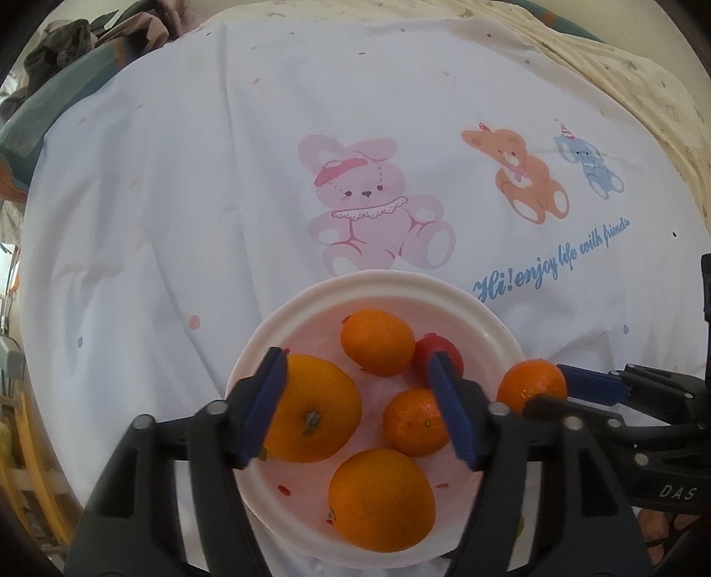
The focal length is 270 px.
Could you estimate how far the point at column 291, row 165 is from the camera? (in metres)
about 0.227 metres
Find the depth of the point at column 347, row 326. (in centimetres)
about 15.7 centimetres
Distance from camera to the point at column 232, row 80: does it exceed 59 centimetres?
nope
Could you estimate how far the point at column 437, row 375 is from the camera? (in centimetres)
about 10.4 centimetres
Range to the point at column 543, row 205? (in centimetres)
about 22.0 centimetres
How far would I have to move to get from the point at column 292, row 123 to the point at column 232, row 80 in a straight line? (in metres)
about 0.140 metres
